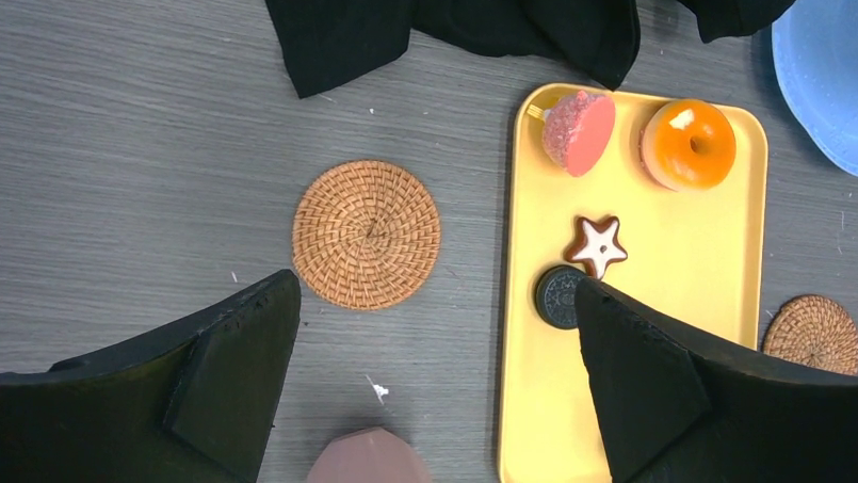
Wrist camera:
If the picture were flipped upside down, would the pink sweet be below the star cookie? Yes.
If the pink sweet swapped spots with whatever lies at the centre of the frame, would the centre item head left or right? Right.
